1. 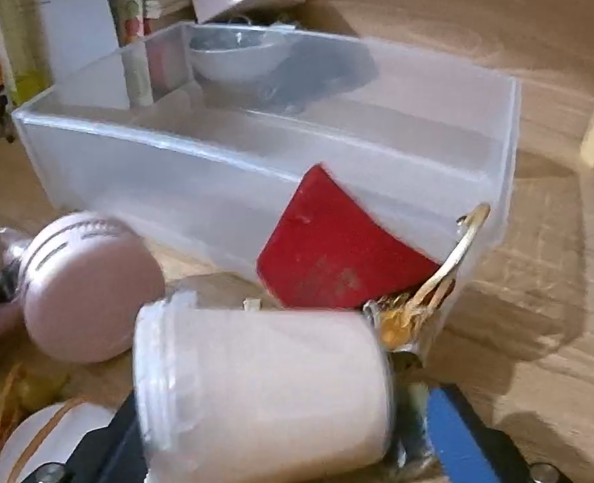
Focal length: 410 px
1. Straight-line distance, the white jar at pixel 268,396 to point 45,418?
8.3 centimetres
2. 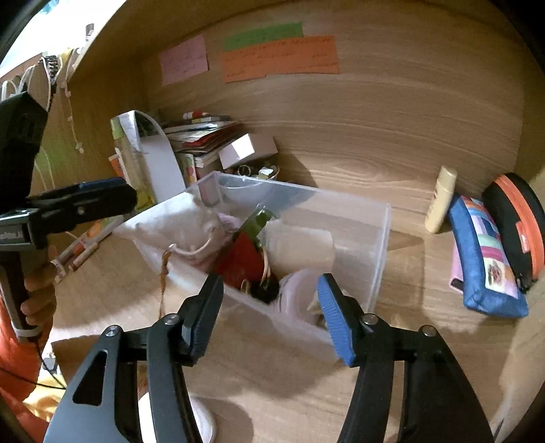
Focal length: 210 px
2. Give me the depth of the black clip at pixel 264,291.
17.3 centimetres
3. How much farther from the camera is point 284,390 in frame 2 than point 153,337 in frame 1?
4.2 centimetres
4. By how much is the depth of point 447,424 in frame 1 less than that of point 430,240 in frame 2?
15.5 centimetres
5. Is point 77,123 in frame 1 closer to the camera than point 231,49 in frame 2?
yes
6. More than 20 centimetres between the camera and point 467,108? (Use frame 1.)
yes
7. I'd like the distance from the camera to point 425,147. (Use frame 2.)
23.0 centimetres
